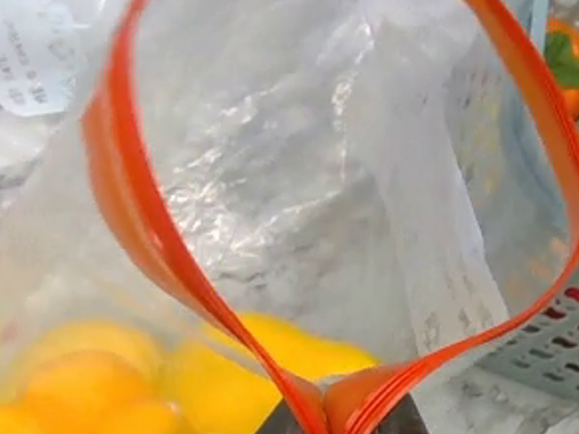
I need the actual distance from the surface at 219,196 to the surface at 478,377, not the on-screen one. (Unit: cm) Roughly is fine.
18 cm
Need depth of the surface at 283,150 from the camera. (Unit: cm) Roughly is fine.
48 cm
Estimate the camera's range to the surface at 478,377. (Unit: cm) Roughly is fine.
43 cm
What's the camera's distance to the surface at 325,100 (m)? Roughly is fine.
0.50 m
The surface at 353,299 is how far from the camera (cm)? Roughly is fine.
44 cm
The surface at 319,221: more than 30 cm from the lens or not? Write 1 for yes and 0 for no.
1
